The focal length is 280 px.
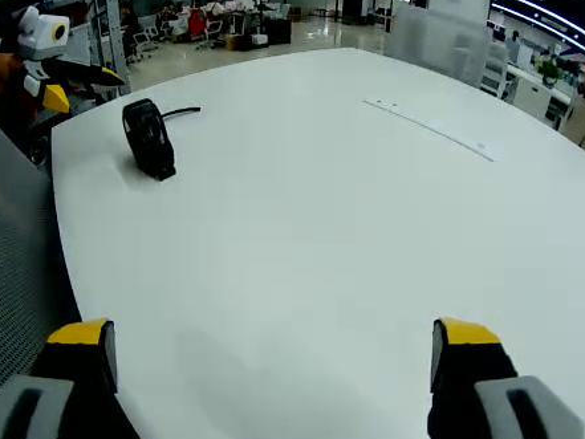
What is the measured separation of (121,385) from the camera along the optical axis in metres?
0.150

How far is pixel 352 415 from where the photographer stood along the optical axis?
154 millimetres

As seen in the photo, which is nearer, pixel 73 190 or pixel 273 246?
pixel 273 246

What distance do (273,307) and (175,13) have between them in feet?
20.007

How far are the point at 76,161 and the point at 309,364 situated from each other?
441 millimetres

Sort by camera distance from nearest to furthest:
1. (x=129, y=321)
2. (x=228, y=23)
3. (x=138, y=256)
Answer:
(x=129, y=321)
(x=138, y=256)
(x=228, y=23)

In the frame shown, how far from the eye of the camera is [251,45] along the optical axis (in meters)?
3.873

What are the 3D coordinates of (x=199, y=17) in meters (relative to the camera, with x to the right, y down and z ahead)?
(-1.630, -3.591, 3.871)

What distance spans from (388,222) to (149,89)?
636 mm

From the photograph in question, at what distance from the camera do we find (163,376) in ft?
0.535

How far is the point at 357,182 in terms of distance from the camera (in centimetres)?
33.7

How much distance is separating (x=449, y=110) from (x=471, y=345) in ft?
2.131

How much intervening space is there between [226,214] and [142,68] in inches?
168.43

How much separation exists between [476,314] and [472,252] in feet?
0.257

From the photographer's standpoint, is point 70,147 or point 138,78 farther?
point 138,78

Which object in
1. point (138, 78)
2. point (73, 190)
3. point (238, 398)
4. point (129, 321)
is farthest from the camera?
point (138, 78)

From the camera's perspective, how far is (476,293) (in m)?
0.223

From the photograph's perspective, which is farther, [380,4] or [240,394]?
[380,4]

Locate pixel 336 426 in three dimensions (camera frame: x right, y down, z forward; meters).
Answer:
(0.031, 0.139, 0.149)

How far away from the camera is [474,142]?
0.454 metres

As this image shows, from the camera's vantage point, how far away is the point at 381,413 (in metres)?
0.154

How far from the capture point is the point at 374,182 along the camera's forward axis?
1.112 feet

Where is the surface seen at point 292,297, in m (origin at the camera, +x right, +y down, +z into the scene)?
(0.000, 0.063, 0.221)
